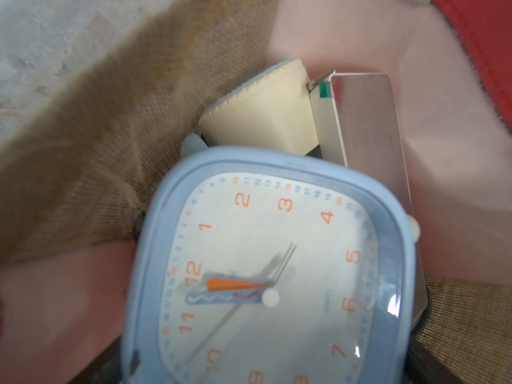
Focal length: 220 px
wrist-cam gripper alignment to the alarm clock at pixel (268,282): 0.1 cm to the left, 2.8 cm up
